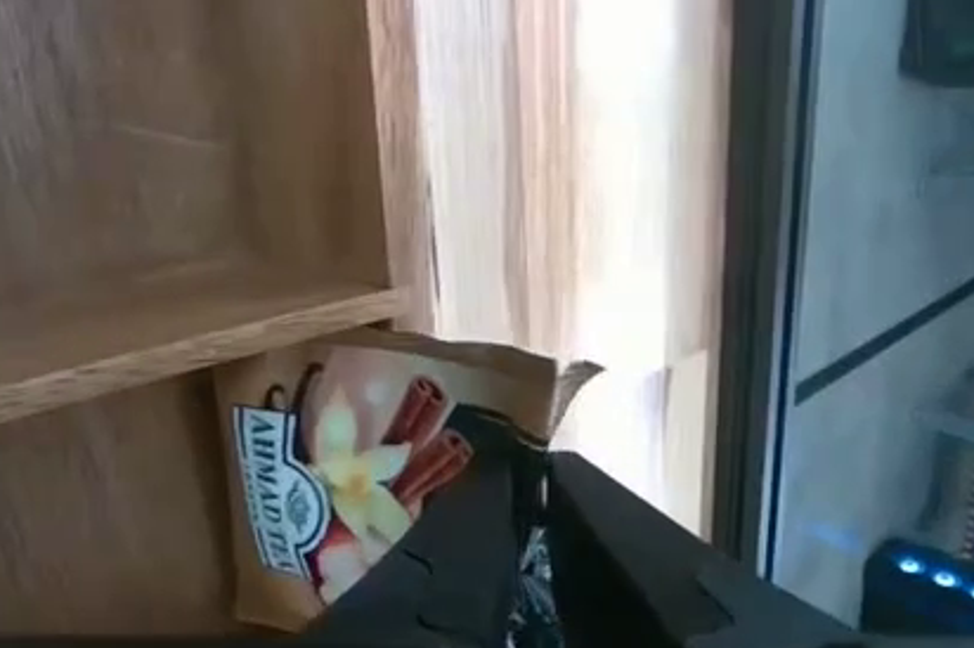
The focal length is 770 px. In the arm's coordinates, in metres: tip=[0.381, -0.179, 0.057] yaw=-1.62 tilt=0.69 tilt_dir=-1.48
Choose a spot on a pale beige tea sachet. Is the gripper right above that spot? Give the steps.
Pale beige tea sachet: at (334, 471)
Spot straight below the gripper: (310, 372)
Offset right in the image ≈ -0.016 m (measured in the arm's xy plane; from this camera angle, the point appears right of the landing spot)
Offset up in the image ≈ -0.004 m
Image right, in the arm's axes = (cos(yaw), sin(yaw)) = (cos(-1.62), sin(-1.62)) = (-0.049, -0.999)
Image up, in the arm's axes = (-sin(yaw), cos(yaw)) = (0.999, -0.049)
Move = offset right * image right + offset up * image up = -0.016 * (-0.049, -0.999) + (-0.004) * (0.999, -0.049) = (-0.003, 0.016) m
New position = tip + move = (0.381, -0.179) + (-0.003, 0.016) = (0.378, -0.163) m
Length of the move = sqrt((-0.003)^2 + 0.016^2) = 0.016 m
Lined up (within 0.02 m)? 0.016 < 0.02, so yes
